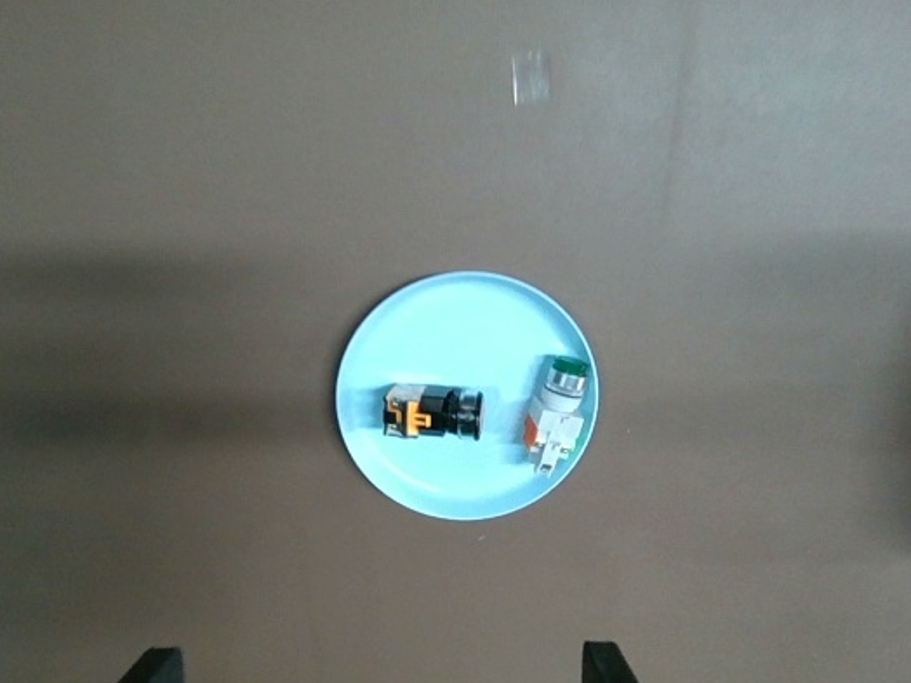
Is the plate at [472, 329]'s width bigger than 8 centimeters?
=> yes
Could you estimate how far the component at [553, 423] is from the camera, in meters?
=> 0.460 meters, roughly.
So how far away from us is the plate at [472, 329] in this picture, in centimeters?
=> I'd estimate 47.3 centimeters.
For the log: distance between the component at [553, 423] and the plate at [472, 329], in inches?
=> 3.4 inches or so.
